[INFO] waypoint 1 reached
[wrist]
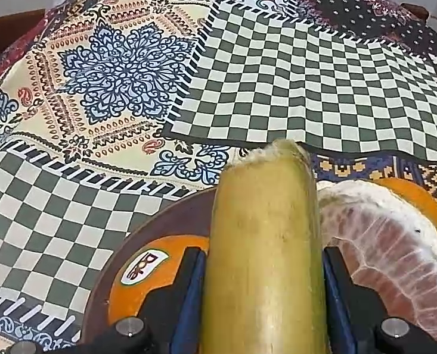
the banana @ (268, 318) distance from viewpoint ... 8.7 cm
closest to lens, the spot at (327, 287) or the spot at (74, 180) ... The spot at (327, 287)
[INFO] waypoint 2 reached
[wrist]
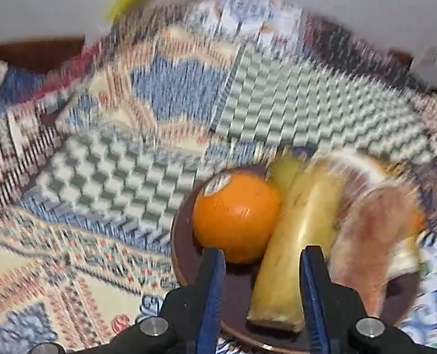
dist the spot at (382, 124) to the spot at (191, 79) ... 25.4 cm
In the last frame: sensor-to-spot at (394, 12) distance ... 139.0 cm
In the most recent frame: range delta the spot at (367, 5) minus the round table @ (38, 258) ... 113.7 cm
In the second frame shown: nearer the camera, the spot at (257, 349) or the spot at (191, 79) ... The spot at (257, 349)
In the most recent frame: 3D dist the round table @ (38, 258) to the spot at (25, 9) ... 145.8 cm
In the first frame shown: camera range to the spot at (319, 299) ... 9.3 cm
